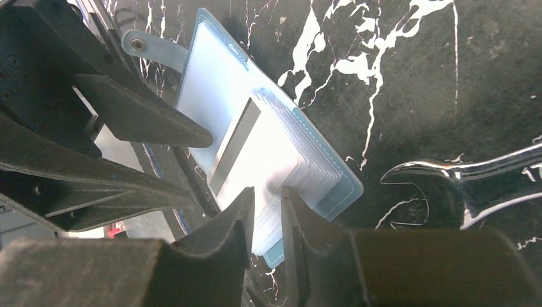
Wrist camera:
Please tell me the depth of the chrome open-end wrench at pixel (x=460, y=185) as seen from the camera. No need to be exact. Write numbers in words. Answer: one hundred millimetres
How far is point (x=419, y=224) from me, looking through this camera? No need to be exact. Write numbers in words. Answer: one hundred sixteen millimetres
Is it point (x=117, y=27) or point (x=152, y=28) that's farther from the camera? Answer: point (x=117, y=27)
